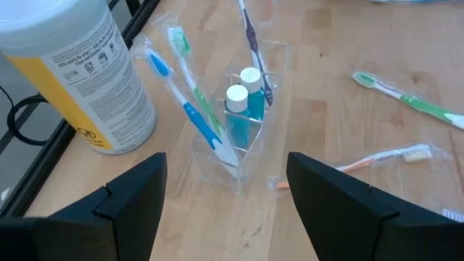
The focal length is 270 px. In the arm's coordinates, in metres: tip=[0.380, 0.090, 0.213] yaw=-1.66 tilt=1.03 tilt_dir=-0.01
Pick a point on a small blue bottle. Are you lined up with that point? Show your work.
Small blue bottle: pixel (251, 74)
Where the gripper would land if it went straight down: below the picture
Offset right in the picture ≈ 0.030 m
Offset up in the picture ≈ 0.166 m
Picture right, in the arm's axes = (cos(yaw), sin(yaw)) = (cos(-1.66), sin(-1.66)) = (-0.089, -0.996)
Picture up, in the arm's axes = (-sin(yaw), cos(yaw)) = (0.996, -0.089)
Move = offset right · picture right + offset up · picture up = 0.030 · (-0.089, -0.996) + 0.166 · (0.996, -0.089) = (0.163, -0.045) m
Target = tip + move = (0.380, 0.090) + (0.163, -0.045) = (0.543, 0.045) m
Length of the move = √(0.163² + (-0.045)²) = 0.169 m
Lined up (within 0.02 m)? 0.169 ≥ 0.02, so no
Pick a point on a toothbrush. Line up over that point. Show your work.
Toothbrush: pixel (363, 78)
Where the gripper would land if it went straight down: below the picture
Offset right in the picture ≈ 0.196 m
Offset up in the picture ≈ 0.223 m
Picture right, in the arm's axes = (cos(yaw), sin(yaw)) = (cos(-1.66), sin(-1.66)) = (-0.089, -0.996)
Picture up, in the arm's axes = (-sin(yaw), cos(yaw)) = (0.996, -0.089)
Move = offset right · picture right + offset up · picture up = 0.196 · (-0.089, -0.996) + 0.223 · (0.996, -0.089) = (0.205, -0.215) m
Target = tip + move = (0.380, 0.090) + (0.205, -0.215) = (0.585, -0.125) m
Length of the move = √(0.205² + (-0.215)²) = 0.297 m
Lined up already (within 0.02 m)? 0.297 ≥ 0.02, so no
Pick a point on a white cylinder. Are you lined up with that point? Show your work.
White cylinder: pixel (43, 16)
Where the gripper would land if it went straight down: below the picture
Offset right in the picture ≈ -0.133 m
Offset up in the picture ≈ 0.134 m
Picture right, in the arm's axes = (cos(yaw), sin(yaw)) = (cos(-1.66), sin(-1.66)) = (-0.089, -0.996)
Picture up, in the arm's axes = (-sin(yaw), cos(yaw)) = (0.996, -0.089)
Move = offset right · picture right + offset up · picture up = -0.133 · (-0.089, -0.996) + 0.134 · (0.996, -0.089) = (0.145, 0.121) m
Target = tip + move = (0.380, 0.090) + (0.145, 0.121) = (0.525, 0.211) m
Length of the move = √(0.145² + 0.121²) = 0.189 m
Lined up (within 0.02 m)? 0.189 ≥ 0.02, so no
